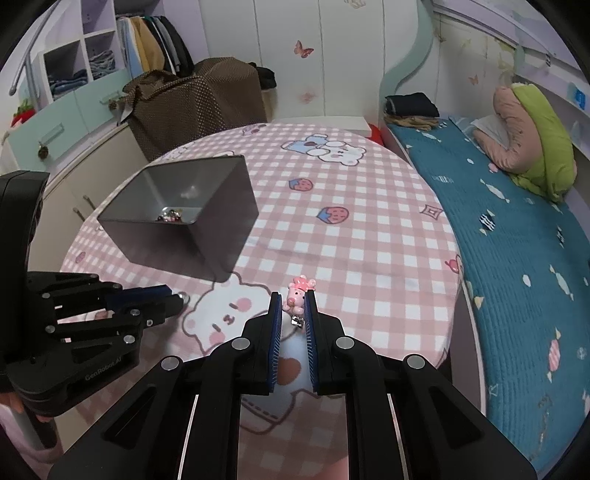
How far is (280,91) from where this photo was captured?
129.4cm

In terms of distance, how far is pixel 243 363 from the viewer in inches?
2.78

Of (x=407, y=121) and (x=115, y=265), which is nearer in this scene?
(x=115, y=265)

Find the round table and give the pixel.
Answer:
(368, 229)

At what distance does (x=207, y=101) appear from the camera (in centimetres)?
70.5

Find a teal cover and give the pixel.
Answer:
[516, 240]

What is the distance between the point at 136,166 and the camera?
87.4 centimetres

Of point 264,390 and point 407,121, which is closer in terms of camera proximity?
point 264,390

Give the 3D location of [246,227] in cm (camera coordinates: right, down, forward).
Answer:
(-4.2, -1.7, 21.4)

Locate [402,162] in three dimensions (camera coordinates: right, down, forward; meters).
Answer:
(0.162, -0.121, 0.289)

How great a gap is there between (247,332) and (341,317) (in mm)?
88

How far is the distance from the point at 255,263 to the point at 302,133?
294 mm

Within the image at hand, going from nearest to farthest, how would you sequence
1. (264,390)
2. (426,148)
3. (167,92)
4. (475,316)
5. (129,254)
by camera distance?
(264,390) → (129,254) → (475,316) → (167,92) → (426,148)

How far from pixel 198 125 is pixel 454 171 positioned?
108.4 cm

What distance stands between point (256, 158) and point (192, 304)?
0.245 m

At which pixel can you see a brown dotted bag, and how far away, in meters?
(192, 107), 0.713 meters

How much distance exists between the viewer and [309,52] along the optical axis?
1068 mm

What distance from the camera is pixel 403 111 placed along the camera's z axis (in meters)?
1.040

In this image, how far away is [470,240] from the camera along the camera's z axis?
1.716 feet

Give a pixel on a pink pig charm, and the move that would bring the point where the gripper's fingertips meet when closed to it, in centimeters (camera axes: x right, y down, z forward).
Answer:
(298,291), offset (0.3, -0.8, 1.0)

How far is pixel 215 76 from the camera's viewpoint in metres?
0.704
